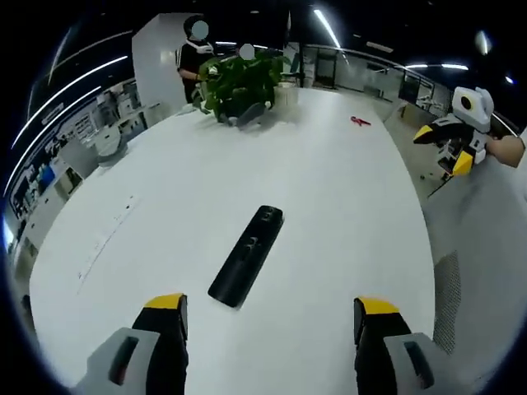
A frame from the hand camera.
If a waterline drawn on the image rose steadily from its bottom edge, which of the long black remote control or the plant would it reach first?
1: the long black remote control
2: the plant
1
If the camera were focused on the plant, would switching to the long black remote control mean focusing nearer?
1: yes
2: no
1
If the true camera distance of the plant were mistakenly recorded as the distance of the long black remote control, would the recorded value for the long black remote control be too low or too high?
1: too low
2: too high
2
